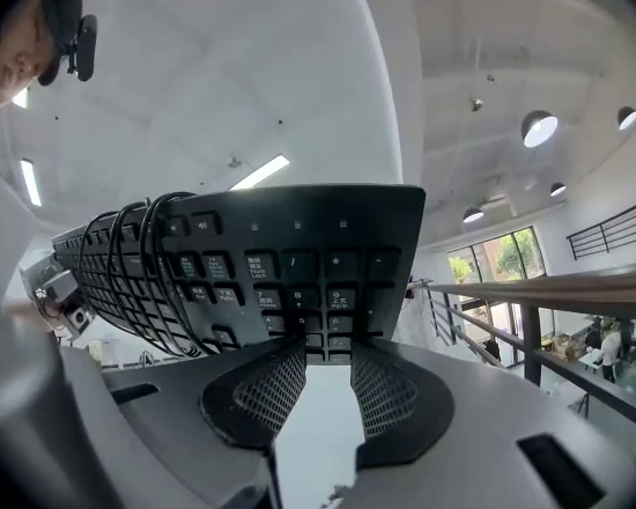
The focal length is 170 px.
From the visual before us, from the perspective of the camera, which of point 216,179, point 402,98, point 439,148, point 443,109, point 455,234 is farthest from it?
point 455,234

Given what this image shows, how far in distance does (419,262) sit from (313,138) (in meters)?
4.512

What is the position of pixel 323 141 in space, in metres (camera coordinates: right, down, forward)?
(0.072, -1.989, 2.770)

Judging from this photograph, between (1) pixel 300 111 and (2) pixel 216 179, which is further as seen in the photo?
(2) pixel 216 179

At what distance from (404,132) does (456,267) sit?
523.7cm

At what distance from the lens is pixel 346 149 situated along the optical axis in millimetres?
2975

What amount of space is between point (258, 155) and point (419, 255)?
508.3cm

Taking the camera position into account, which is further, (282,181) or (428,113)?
(282,181)

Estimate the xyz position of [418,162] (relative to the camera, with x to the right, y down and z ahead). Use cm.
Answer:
(97.4, -90.9, 144.7)

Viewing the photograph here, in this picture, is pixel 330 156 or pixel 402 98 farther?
pixel 330 156

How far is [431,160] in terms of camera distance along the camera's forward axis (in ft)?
9.269

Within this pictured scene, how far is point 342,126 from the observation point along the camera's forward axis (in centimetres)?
250.5

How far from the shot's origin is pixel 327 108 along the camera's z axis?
2.190 meters

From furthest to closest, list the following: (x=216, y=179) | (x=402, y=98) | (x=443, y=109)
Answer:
(x=216, y=179), (x=443, y=109), (x=402, y=98)

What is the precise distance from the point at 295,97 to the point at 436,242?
5000 millimetres

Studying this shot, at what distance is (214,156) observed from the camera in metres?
2.726

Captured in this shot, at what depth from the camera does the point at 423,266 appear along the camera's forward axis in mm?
4832

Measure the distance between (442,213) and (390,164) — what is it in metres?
3.012

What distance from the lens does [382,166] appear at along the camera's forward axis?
9.796ft

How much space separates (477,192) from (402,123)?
191.68 inches

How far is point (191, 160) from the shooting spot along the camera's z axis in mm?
2638

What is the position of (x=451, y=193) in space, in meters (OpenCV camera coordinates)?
(3.715, -1.708, 3.980)

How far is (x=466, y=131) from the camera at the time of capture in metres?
2.085
